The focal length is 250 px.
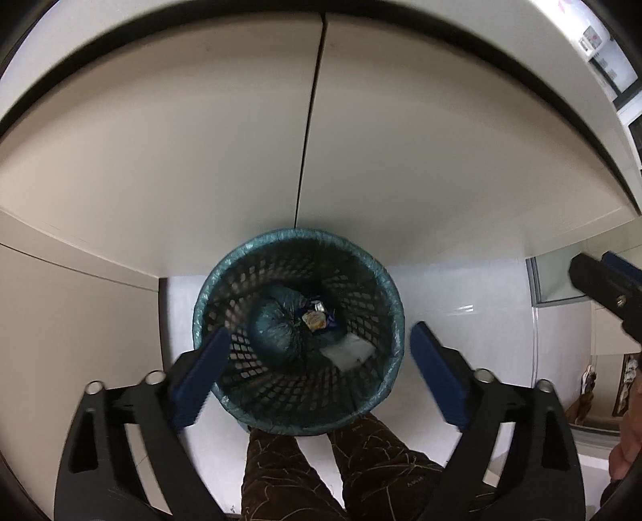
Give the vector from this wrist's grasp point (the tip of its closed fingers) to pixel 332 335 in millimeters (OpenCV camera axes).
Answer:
(30, 120, 384)

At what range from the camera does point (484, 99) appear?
0.113m

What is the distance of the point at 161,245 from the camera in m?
0.376

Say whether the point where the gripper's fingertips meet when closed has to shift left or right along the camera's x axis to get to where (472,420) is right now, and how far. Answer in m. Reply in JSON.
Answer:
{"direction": "right", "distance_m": 0.046}

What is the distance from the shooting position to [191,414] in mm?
68

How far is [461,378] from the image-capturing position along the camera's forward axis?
70 millimetres

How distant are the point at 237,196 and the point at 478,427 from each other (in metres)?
0.266

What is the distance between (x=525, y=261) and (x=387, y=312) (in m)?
1.173

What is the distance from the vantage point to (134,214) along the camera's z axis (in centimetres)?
24.3

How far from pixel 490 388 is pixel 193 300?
0.800 metres

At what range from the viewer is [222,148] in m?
0.166

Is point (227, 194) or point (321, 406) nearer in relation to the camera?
point (227, 194)

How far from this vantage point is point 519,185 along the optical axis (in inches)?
8.72

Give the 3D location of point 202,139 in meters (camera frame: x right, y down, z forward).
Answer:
(-0.086, -0.091, 0.151)

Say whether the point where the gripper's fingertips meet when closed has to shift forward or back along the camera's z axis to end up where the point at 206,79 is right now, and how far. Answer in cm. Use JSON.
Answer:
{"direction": "back", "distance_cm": 3.1}

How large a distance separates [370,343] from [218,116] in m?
0.366

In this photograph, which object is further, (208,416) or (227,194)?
(208,416)

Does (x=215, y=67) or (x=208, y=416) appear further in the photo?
(x=208, y=416)

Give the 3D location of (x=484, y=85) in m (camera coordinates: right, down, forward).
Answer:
(0.108, -0.115, 0.101)

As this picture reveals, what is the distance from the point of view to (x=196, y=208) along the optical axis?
0.850ft

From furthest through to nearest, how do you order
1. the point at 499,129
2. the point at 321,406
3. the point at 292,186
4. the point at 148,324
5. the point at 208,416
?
the point at 208,416
the point at 148,324
the point at 321,406
the point at 292,186
the point at 499,129

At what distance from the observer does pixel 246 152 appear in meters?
0.177

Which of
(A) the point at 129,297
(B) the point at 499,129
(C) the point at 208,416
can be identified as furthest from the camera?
(C) the point at 208,416

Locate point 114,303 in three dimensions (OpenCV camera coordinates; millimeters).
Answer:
(-477, 94, 427)

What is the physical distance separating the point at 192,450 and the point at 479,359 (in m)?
1.189

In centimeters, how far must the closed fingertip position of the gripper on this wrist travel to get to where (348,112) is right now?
13.7

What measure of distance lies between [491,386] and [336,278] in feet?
1.176
